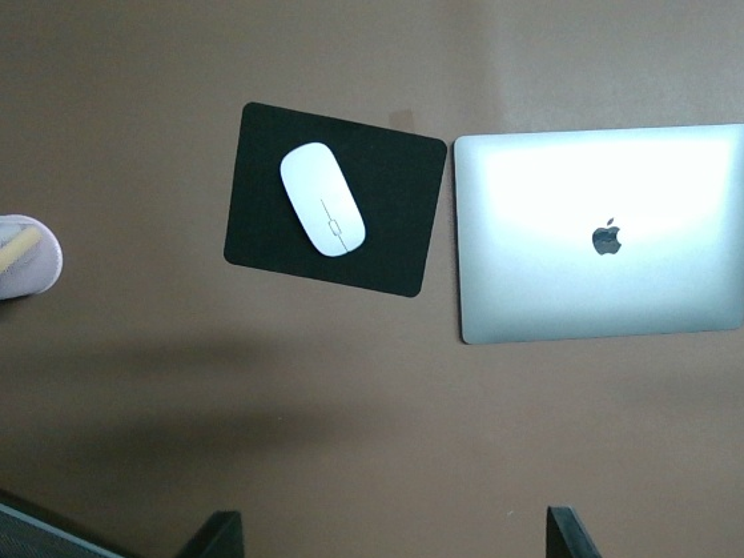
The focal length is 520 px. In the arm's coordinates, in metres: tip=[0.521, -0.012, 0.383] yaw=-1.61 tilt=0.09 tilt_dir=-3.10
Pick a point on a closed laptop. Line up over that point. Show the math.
Closed laptop: at (600, 235)
Spot straight below the gripper: (417, 318)
Error right in the image ≈ 0.190 m
Error up in the image ≈ 0.084 m
Image right, in the arm's axes = (cos(yaw), sin(yaw)) = (cos(-1.61), sin(-1.61)) = (-0.039, -0.999)
Image up, in the arm's axes = (-sin(yaw), cos(yaw)) = (0.999, -0.039)
Move = error right * image right + error up * image up = 0.190 * (-0.039, -0.999) + 0.084 * (0.999, -0.039) = (0.077, -0.193) m
Goal = tip + move = (0.521, -0.012) + (0.077, -0.193) = (0.598, -0.205) m
Distance to move = sqrt(0.077^2 + (-0.193)^2) = 0.208 m
Lined up before the move (within 0.02 m)? 0.208 >= 0.02, so no
